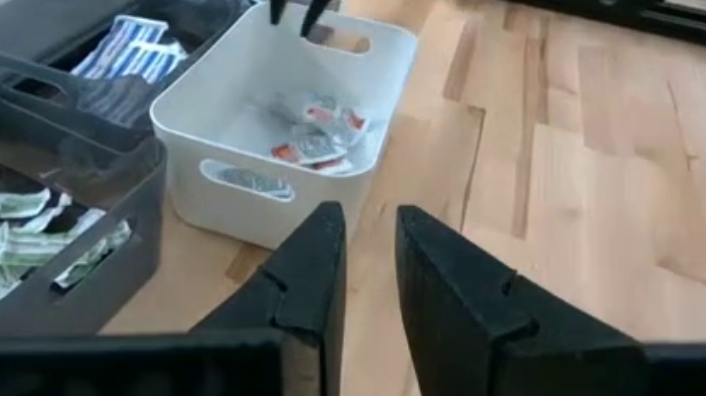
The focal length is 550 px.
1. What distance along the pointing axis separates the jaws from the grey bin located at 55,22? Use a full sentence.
Measured along the approach axis, the fingertips are short of the grey bin located at 55,22 by 12.4 inches.
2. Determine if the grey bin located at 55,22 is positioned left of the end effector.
Yes
